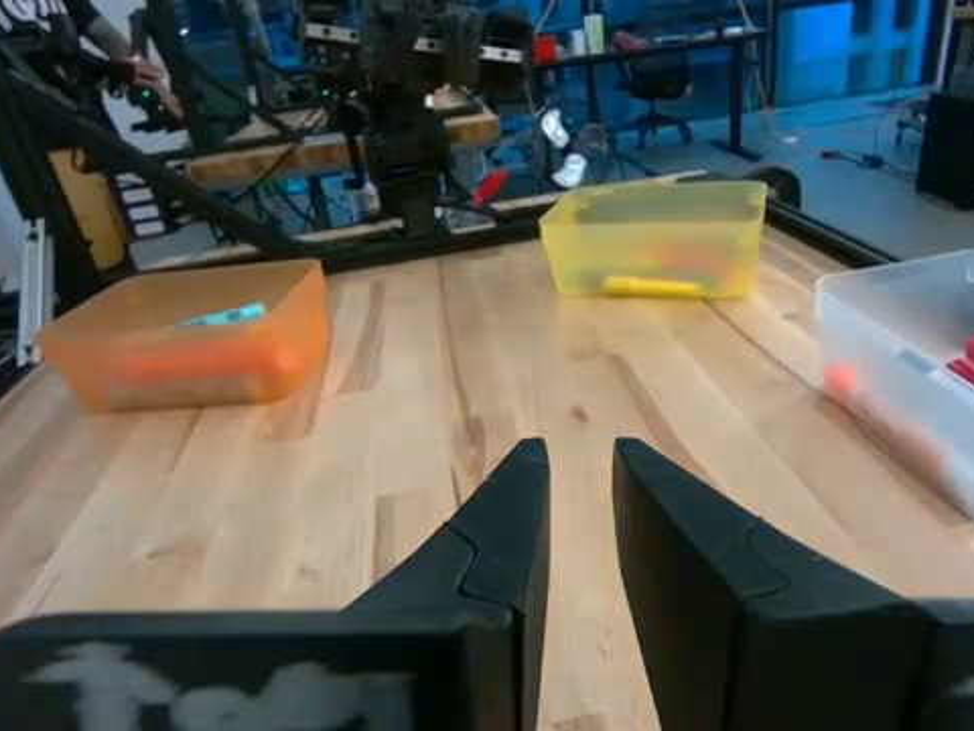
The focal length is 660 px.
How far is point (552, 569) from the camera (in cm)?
30.3
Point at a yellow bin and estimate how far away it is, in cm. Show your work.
Position in the image: (660, 240)
Edge pixels: (542, 239), (759, 239)
Size in pixels = 759 - 542 = 217 px
Actual size: about 17.7 cm
Depth = focal length * actual size / size in pixels = 660 * 17.7 / 217 = 53.8 cm
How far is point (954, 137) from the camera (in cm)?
314.2
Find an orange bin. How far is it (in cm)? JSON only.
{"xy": [141, 358], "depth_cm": 46.8}
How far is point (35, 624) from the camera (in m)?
0.035
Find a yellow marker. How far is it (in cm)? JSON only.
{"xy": [619, 285], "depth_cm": 56.6}
